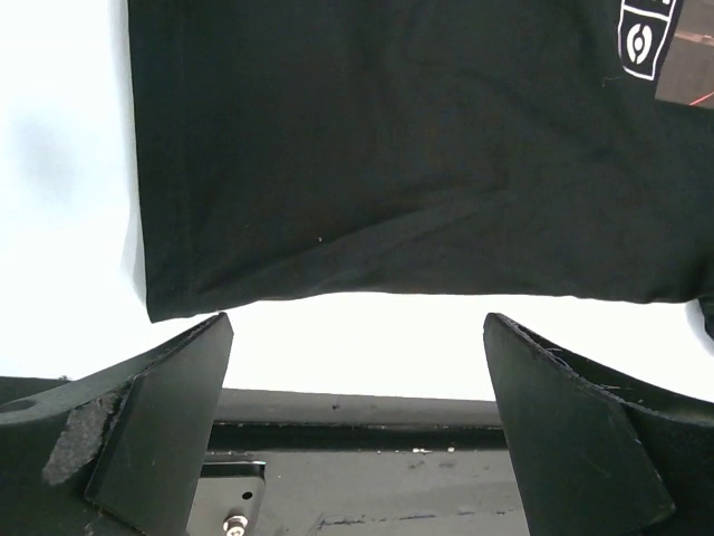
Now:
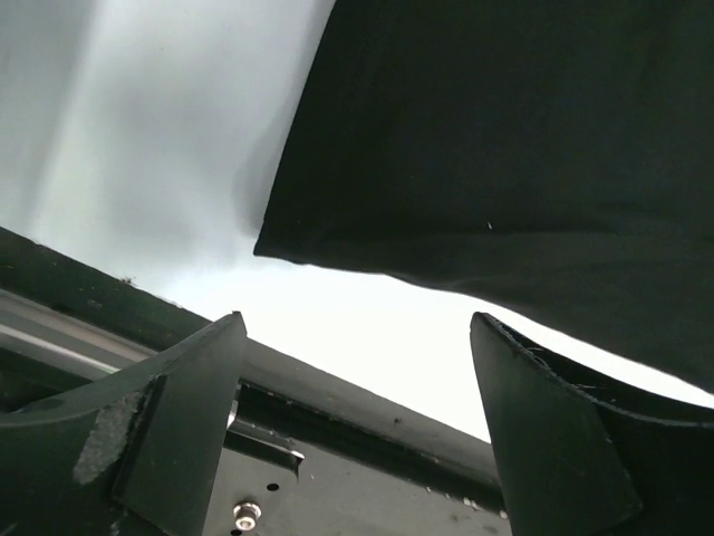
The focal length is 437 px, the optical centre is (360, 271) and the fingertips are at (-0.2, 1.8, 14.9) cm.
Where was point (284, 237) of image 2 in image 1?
[167, 302]
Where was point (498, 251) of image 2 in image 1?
[336, 254]
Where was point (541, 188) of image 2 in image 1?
[346, 198]
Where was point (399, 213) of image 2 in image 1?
[247, 254]
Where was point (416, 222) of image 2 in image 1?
[263, 256]
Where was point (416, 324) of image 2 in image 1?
[304, 328]
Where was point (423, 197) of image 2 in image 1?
[259, 237]
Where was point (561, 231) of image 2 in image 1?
[377, 223]
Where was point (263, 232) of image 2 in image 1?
[150, 304]
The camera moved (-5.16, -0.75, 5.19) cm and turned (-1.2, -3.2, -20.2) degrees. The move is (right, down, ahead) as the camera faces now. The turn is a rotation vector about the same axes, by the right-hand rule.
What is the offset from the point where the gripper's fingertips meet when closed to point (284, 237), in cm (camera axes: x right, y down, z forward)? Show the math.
In image 1: (167, 302)
Lens distortion: small
Without the rotation = (167, 302) rotated by (1.2, 3.2, 20.2) degrees = (198, 230)
Shift in x = 198 − 284 = -86 px
Pixels from centre = 198 − 360 = -162 px
Depth = (focal length × move right − pixels from centre × move ahead) / shift = (437 × (-5.16) − (-162) × 5.19) / (-86) = (-2254.92 − (-840.78)) / (-86) = -1414.14 / (-86) = 16.4 cm
Right of the camera = (x − centre x) × depth / focal length = (284 − 360) × 16.4 / 437 = -2.9 cm
Down from the camera = (y − centre y) × depth / focal length = (237 − 271) × 16.4 / 437 = -1.3 cm
From the fingertips = (right, down, depth) − fingertips = (-2.9, -1.3, 16.4) − (-0.2, 1.8, 14.9) = (-2.7, -3.1, 1.5) cm
Between the fingers? no
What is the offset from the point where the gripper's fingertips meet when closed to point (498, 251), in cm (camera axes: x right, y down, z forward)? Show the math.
In image 1: (336, 254)
Lens distortion: small
Without the rotation = (336, 254) rotated by (1.2, 3.2, 20.2) degrees = (369, 242)
Shift in x = 369 − 498 = -129 px
Pixels from centre = 369 − 360 = 9 px
Depth = (focal length × move right − pixels from centre × move ahead) / shift = (437 × (-5.16) − 9 × 5.19) / (-129) = (-2254.92 − 46.71) / (-129) = -2301.63 / (-129) = 17.8 cm
Right of the camera = (x − centre x) × depth / focal length = (498 − 360) × 17.8 / 437 = 5.6 cm
Down from the camera = (y − centre y) × depth / focal length = (251 − 271) × 17.8 / 437 = -0.8 cm
From the fingertips = (right, down, depth) − fingertips = (5.6, -0.8, 17.8) − (-0.2, 1.8, 14.9) = (5.8, -2.6, 2.9) cm
Between the fingers? no
